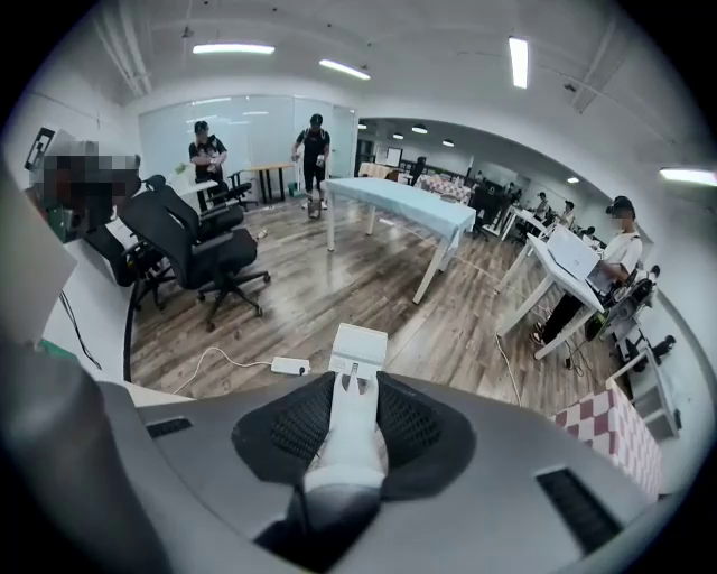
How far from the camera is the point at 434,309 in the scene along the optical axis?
1.37 m

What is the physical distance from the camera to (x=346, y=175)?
186.72 inches

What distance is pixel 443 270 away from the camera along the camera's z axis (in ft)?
5.94

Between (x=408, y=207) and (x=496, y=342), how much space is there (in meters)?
1.32

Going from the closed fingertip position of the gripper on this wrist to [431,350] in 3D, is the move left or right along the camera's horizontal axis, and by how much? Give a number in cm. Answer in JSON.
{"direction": "right", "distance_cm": 52.8}

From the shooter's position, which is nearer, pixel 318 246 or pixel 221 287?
pixel 221 287

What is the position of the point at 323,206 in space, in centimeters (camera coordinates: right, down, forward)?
(-62.4, -152.1, 285.8)

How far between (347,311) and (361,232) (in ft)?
4.55

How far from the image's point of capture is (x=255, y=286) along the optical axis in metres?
1.36

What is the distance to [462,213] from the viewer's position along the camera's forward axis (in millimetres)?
1098

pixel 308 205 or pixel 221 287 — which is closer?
pixel 221 287

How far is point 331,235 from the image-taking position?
1.74 meters

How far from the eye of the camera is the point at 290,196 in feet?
10.96

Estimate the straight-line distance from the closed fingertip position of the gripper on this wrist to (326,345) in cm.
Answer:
101.8

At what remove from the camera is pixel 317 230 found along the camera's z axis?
7.232 feet

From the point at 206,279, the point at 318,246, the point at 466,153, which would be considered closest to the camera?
the point at 206,279

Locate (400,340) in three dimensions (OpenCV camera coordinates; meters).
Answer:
(0.300, 0.348, 1.139)

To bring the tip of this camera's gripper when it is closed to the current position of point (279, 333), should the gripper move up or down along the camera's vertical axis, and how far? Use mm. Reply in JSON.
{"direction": "down", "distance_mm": 241}

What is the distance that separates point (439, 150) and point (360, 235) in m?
5.27

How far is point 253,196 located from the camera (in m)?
3.05

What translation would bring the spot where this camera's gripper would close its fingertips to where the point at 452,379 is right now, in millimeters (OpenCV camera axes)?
(625, 529, 843)

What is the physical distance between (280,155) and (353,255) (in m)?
3.40

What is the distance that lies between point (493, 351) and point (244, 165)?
488.1cm

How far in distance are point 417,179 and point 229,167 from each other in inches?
155.50

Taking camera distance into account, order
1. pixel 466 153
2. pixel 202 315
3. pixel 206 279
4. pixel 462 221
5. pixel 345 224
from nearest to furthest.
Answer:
1. pixel 206 279
2. pixel 462 221
3. pixel 202 315
4. pixel 345 224
5. pixel 466 153

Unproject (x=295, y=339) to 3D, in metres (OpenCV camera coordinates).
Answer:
(-0.414, 0.323, 1.063)

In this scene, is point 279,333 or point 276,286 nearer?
point 279,333
